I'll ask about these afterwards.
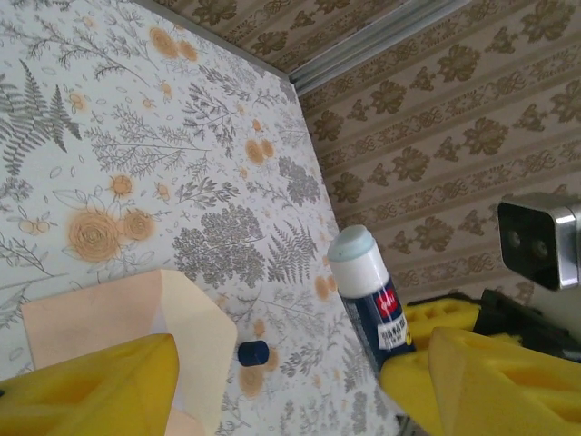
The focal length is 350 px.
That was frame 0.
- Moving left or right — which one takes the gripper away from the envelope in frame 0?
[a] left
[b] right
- [b] right
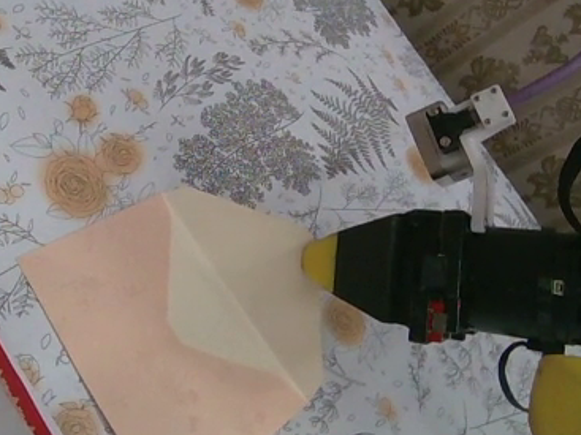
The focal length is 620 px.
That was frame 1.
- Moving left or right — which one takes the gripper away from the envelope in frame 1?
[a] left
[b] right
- [b] right
